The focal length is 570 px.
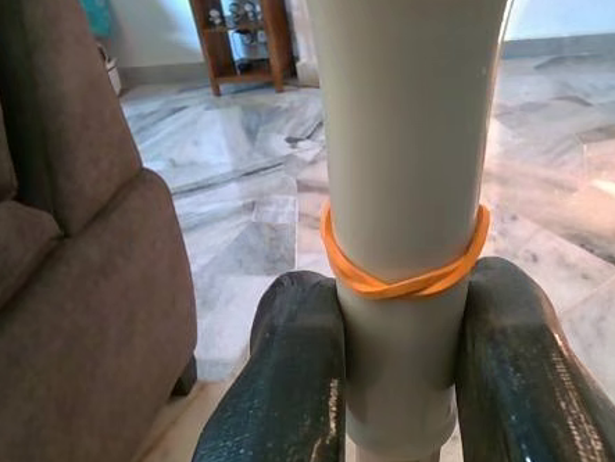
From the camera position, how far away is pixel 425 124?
0.209 feet

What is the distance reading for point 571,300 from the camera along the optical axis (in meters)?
1.133

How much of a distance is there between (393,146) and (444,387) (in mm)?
46

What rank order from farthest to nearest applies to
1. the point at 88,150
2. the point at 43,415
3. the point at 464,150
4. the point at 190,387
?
the point at 190,387, the point at 88,150, the point at 43,415, the point at 464,150

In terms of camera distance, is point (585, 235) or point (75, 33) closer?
point (75, 33)

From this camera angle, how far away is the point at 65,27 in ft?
2.686

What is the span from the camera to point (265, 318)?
85 millimetres

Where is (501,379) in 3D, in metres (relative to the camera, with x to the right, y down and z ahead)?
(0.024, 0.019, 0.068)

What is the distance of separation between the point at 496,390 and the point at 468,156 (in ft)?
0.096

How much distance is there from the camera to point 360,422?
9.8 centimetres

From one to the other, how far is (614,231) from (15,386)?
1.258 m

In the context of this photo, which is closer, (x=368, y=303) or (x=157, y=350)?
(x=368, y=303)

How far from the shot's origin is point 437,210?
6.9cm

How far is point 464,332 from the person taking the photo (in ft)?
0.275

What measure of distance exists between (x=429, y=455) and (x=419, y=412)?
0.018 meters

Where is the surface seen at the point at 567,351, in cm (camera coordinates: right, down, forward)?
(3.5, 1.6, 7.2)

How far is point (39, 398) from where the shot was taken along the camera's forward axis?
0.686m
